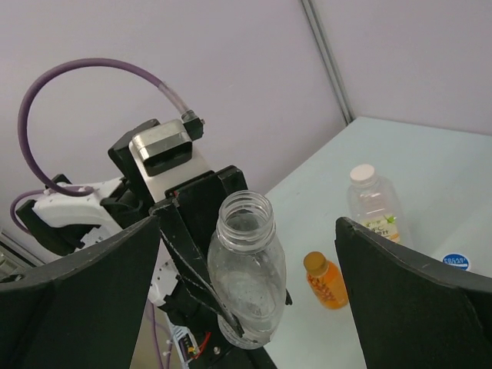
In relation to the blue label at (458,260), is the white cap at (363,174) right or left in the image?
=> left
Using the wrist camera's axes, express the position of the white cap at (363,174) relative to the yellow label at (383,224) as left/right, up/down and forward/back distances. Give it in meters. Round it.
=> 0.04 m left; 0.08 m up; 0.01 m back
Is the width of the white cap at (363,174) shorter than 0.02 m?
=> no
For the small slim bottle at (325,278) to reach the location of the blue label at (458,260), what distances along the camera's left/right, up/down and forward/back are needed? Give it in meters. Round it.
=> 0.10 m right; 0.08 m up; 0.20 m back
